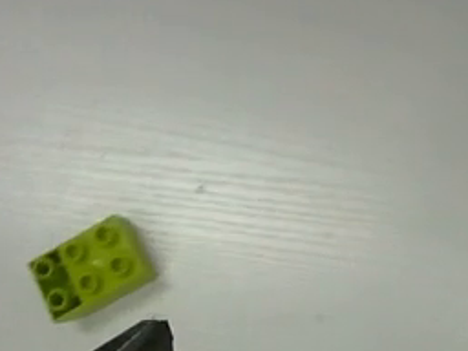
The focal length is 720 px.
Q: What is the depth value of the lime green lego near (101, 265)? A rough figure will do.
A: 33 centimeters
Q: Tell me how long the lime green lego near (101, 265) is, end to end. A rough figure will do.
A: 5 centimeters
Q: 6 centimeters of clearance, enough for the lime green lego near (101, 265)?
A: yes
